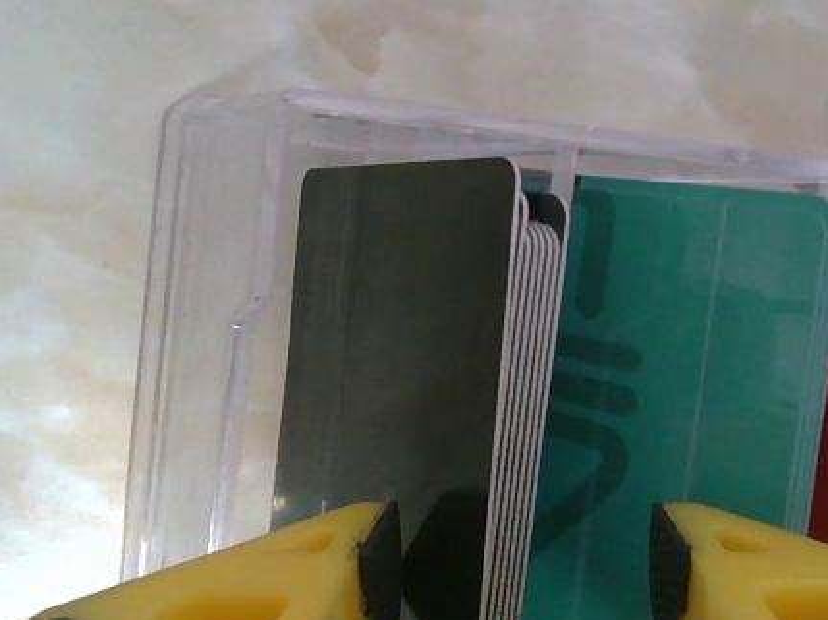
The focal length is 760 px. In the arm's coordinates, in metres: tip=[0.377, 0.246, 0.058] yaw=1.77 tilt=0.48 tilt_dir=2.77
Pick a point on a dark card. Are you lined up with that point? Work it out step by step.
Dark card: at (398, 362)
Where the gripper would land: (528, 540)
Gap right in the picture ≈ -0.014 m
Gap up in the picture ≈ 0.022 m
Picture right, in the arm's axes = (cos(yaw), sin(yaw)) = (cos(1.77), sin(1.77)) = (-0.198, 0.980)
Picture up, in the arm's axes = (-sin(yaw), cos(yaw)) = (-0.980, -0.198)
Move = gap right × picture right + gap up × picture up = -0.014 × (-0.198, 0.980) + 0.022 × (-0.980, -0.198) = (-0.019, -0.018) m
Goal = tip + move = (0.377, 0.246) + (-0.019, -0.018) = (0.358, 0.228) m
Distance to move = √((-0.019)² + (-0.018)²) = 0.026 m
Lined up (within 0.02 m)? 0.026 ≥ 0.02, so no
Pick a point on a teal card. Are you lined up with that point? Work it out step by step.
Teal card: at (717, 362)
Where the gripper would land: (528, 540)
Gap right in the picture ≈ 0.021 m
Gap up in the picture ≈ 0.022 m
Picture right, in the arm's axes = (cos(yaw), sin(yaw)) = (cos(1.77), sin(1.77)) = (-0.198, 0.980)
Picture up, in the arm's axes = (-sin(yaw), cos(yaw)) = (-0.980, -0.198)
Move = gap right × picture right + gap up × picture up = 0.021 × (-0.198, 0.980) + 0.022 × (-0.980, -0.198) = (-0.026, 0.016) m
Goal = tip + move = (0.377, 0.246) + (-0.026, 0.016) = (0.351, 0.262) m
Distance to move = √((-0.026)² + 0.016²) = 0.031 m
Lined up (within 0.02 m)? 0.031 ≥ 0.02, so no
